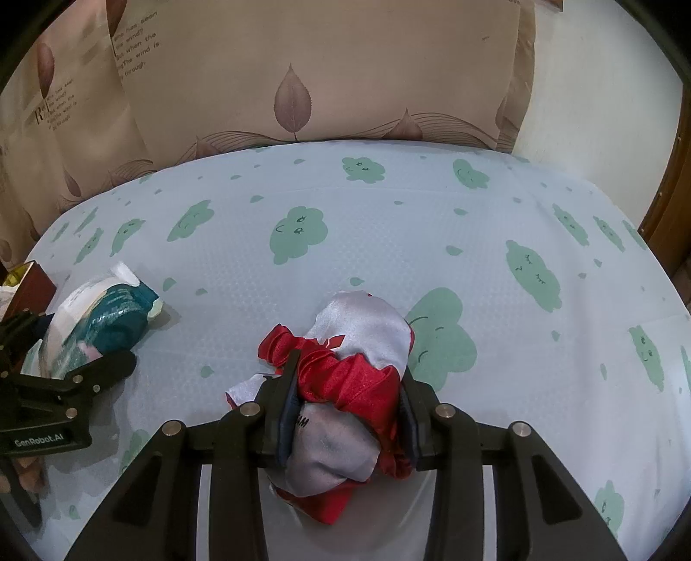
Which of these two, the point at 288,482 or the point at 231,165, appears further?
the point at 231,165

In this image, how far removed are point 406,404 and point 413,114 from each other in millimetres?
329

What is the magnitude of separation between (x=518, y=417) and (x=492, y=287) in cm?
8.6

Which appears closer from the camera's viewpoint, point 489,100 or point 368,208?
point 368,208

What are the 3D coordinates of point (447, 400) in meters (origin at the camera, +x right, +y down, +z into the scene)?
(0.048, 0.050, 0.112)

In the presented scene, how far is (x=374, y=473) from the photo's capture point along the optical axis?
94 mm

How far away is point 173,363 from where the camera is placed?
5.03 inches

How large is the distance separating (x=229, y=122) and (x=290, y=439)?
0.38 metres

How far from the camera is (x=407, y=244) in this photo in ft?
0.60

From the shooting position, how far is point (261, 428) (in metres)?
0.07

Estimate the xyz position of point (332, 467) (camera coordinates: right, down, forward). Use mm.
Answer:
(-4, 57, 74)

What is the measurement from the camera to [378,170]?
10.21 inches

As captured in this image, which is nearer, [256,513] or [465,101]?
[256,513]

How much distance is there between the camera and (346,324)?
0.362ft

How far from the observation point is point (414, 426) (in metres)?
0.07

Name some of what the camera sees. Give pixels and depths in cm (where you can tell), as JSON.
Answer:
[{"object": "box", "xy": [30, 281]}, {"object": "crumpled red-and-silver satin cloth", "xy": [358, 345], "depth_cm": 10.1}, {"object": "sheet", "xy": [345, 225], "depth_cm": 19.9}]

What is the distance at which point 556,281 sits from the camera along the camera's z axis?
0.16 m

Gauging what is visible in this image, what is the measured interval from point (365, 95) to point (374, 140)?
0.216ft
